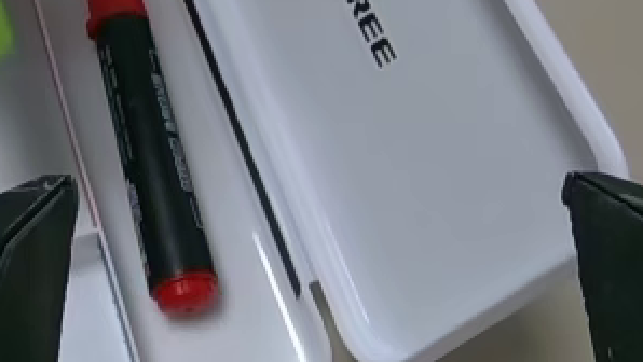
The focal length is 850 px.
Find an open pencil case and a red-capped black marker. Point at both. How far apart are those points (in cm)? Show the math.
Open pencil case: at (117, 201), depth ≈ 23.2 cm
Red-capped black marker: at (143, 134), depth ≈ 23.4 cm
Gap in the image plane ≈ 2.0 cm
Depth gap = 23.4 − 23.2 = 0.2 cm
Distance = √(gap in the image plane² + depth gap²) = √(2.0² + 0.2²) = 2.0 cm
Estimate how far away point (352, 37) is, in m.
0.219
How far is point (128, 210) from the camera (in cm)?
23.1
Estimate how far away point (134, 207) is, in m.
0.227
